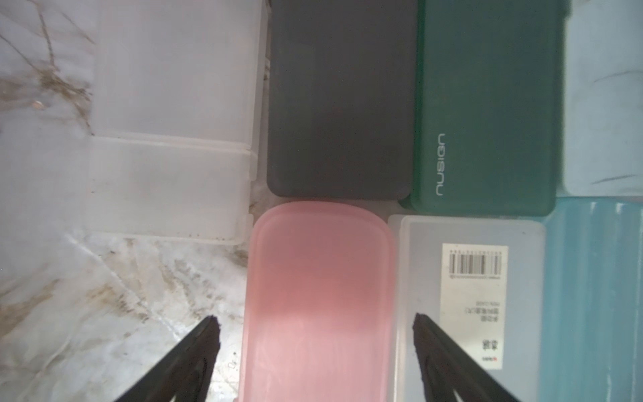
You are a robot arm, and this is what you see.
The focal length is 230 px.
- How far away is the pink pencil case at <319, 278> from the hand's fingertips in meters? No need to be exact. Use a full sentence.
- The Euclidean distance from the gripper fingertips to the pink pencil case at <319, 278> is 0.02 meters.
